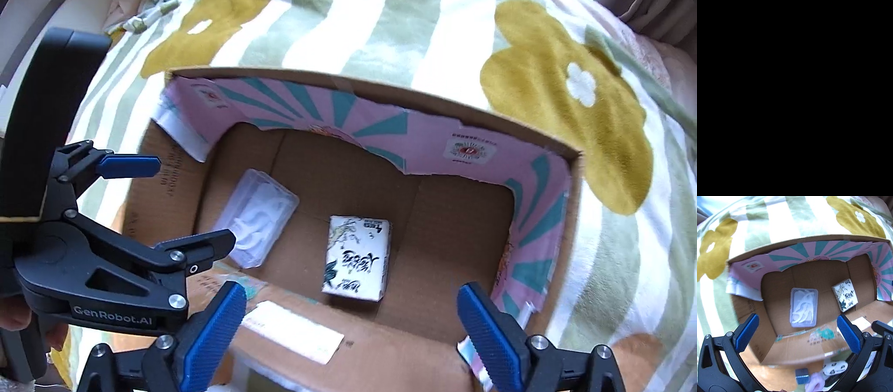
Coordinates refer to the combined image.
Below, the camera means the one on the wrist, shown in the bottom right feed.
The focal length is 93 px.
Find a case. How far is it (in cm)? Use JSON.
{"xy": [804, 307], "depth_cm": 19.9}
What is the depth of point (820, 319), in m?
0.198
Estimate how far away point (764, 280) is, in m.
0.203
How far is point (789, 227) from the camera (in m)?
0.193
